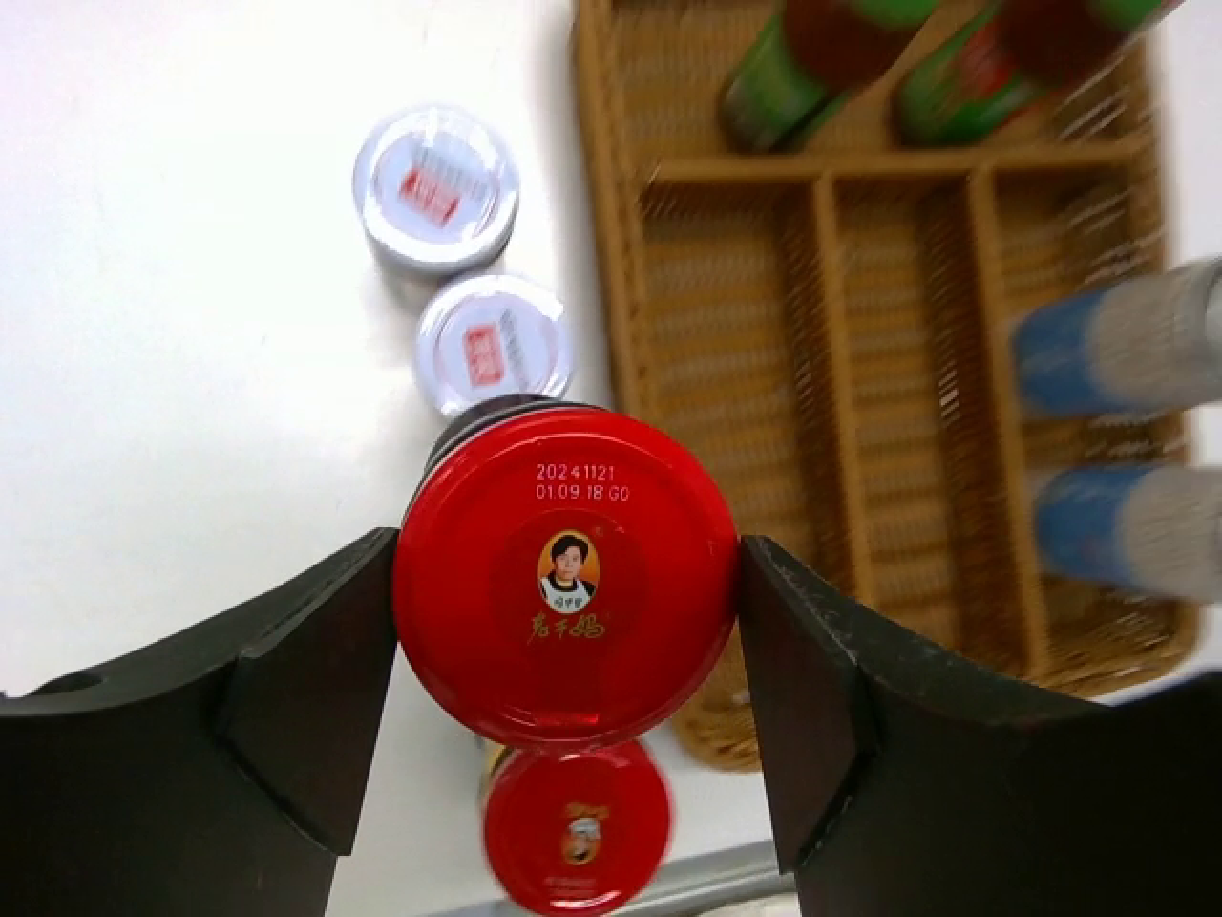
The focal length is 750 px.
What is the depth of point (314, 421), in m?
0.362
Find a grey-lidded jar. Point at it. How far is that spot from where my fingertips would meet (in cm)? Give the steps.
Where the fingertips would meet: at (569, 550), depth ≈ 14.9 cm
Grey-lidded jar: at (434, 176), depth ≈ 27.8 cm
Forward = object depth - fingertip depth = 27.8 - 14.9 = 12.9 cm
Right of the fingertips ≈ -5.5 cm
Down from the fingertips ≈ -12.4 cm
Distance = sqrt(forward^2 + right^2 + down^2) = sqrt(12.9^2 + (-5.5)^2 + (-12.4)^2) = 18.7 cm
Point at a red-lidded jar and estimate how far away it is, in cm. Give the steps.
Location: (566, 562)
Edge pixels: (527, 747), (604, 412)
Span in the image = sqrt((604 - 527)^2 + (747 - 412)^2) = 344 px
Actual span ≈ 6.0 cm
Depth = focal length * actual span / span in the image = 750 * 6.0 / 344 = 13.1 cm
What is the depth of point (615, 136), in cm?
32.6
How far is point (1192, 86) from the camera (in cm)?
45.3
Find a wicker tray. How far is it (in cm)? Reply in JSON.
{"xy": [812, 306], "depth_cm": 36.6}
